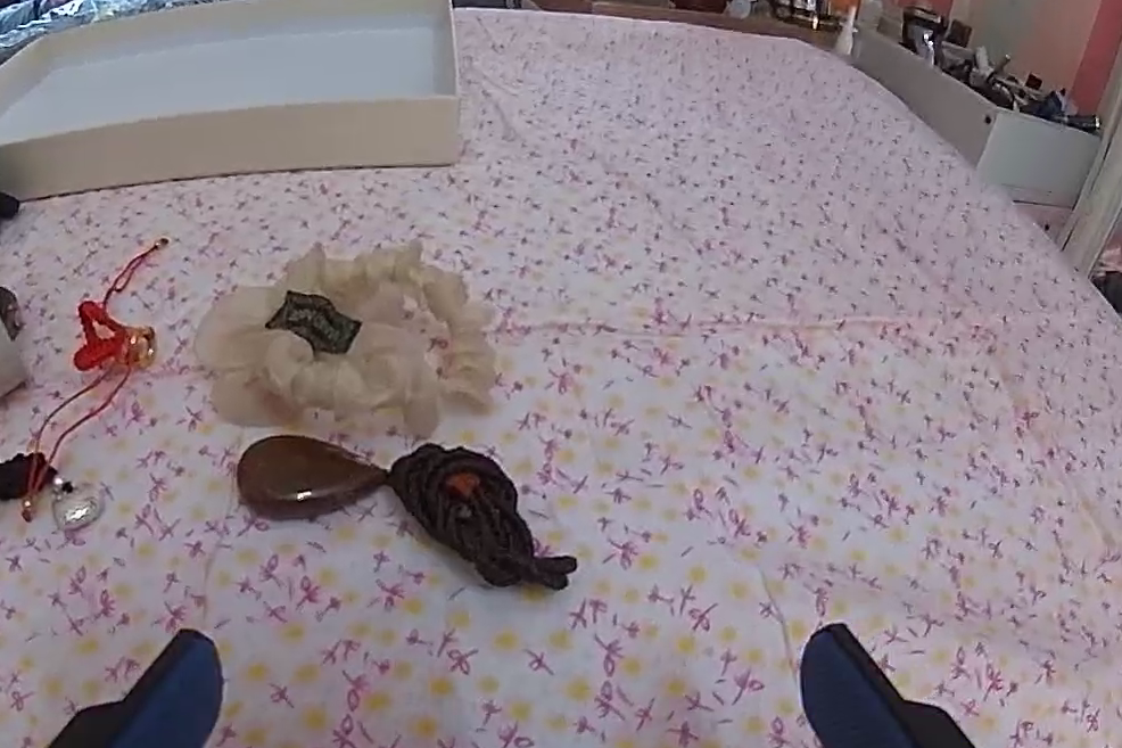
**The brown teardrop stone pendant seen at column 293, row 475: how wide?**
2 centimeters.

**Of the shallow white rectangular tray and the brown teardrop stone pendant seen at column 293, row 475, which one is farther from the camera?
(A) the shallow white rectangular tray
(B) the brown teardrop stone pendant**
A

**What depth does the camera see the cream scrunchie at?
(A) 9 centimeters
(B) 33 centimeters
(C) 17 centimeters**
C

